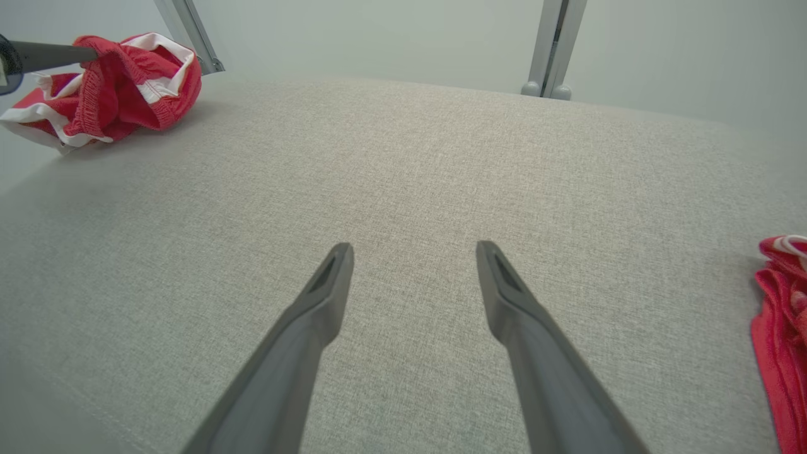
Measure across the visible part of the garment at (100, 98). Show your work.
True size ≈ 12.7 cm
Edges: (87, 36), (110, 142)
Size in pixels = sqrt((110 - 87)^2 + (142 - 36)^2) = 108 px
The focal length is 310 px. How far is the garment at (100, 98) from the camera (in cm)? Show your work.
Distance from the camera = focal length * true size / size in pixels = 310 * 12.7 / 108 = 36.5 cm
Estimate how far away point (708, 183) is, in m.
0.266
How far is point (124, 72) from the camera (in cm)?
35.7
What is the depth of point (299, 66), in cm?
93.0
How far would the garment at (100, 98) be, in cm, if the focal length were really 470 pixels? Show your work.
Distance from the camera = focal length * true size / size in pixels = 470 * 12.7 / 108 = 55.3 cm
